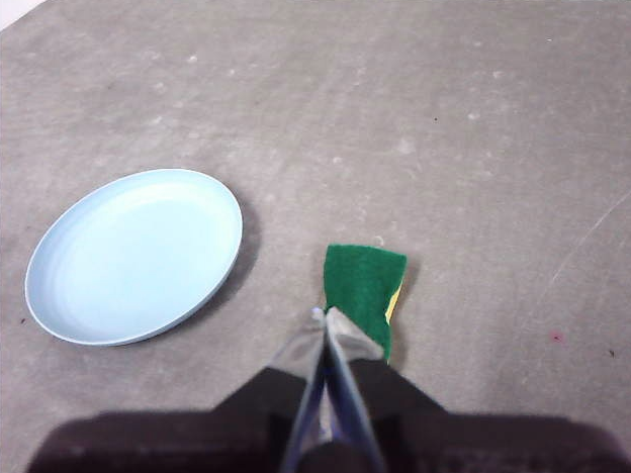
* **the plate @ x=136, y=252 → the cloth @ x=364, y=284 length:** 23.4 centimeters
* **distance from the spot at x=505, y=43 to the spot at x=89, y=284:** 56.2 centimeters
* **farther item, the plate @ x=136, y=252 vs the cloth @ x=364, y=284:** the plate
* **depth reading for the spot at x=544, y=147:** 46.1 centimeters
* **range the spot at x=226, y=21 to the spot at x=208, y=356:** 58.2 centimeters
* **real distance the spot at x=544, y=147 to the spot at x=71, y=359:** 48.7 centimeters
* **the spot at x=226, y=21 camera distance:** 74.5 centimeters
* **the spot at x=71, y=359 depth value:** 39.5 centimeters
